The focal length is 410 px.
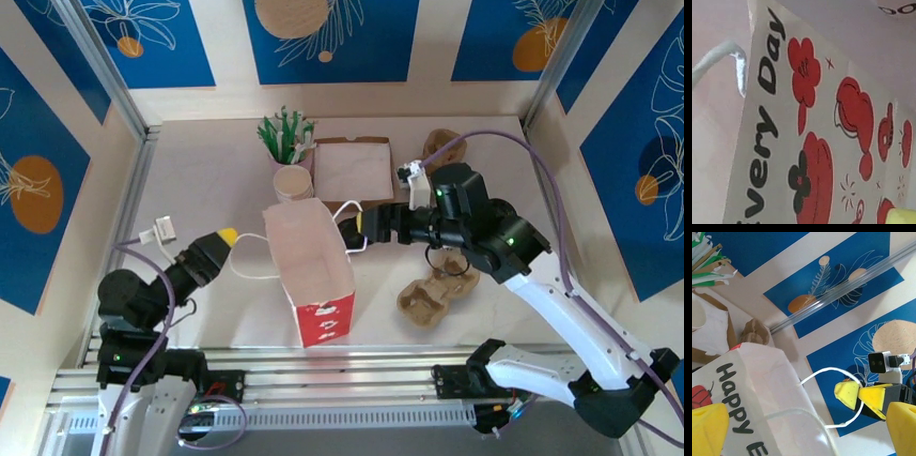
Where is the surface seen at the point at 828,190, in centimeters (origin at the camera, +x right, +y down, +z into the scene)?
(1.3, 4.5, 24.9)

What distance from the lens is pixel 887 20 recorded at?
0.451 meters

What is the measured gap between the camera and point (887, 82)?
1.417 feet

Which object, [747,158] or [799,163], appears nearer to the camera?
[747,158]

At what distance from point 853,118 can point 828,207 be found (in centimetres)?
6.4

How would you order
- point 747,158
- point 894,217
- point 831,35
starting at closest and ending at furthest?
point 894,217
point 747,158
point 831,35

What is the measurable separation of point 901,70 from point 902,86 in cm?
1.8

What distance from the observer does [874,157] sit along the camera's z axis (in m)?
0.318

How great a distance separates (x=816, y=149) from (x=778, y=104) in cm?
4.7

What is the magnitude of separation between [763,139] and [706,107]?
0.435 ft

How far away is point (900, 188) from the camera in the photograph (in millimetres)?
374

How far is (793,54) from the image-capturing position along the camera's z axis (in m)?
0.216

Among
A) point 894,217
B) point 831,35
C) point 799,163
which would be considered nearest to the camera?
point 894,217

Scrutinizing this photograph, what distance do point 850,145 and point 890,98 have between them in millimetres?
87

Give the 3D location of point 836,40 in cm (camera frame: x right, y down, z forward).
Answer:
(3.6, -8.2, 47.7)

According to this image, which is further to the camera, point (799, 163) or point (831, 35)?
point (831, 35)

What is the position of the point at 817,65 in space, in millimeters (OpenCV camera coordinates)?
(7, -27, 241)

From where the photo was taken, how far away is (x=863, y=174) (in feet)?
0.981

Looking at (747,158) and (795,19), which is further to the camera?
(795,19)

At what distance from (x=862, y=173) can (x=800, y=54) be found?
0.111 m

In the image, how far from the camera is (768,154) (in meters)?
0.192

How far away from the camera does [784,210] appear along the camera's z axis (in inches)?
8.11

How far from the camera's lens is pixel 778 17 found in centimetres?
20.3
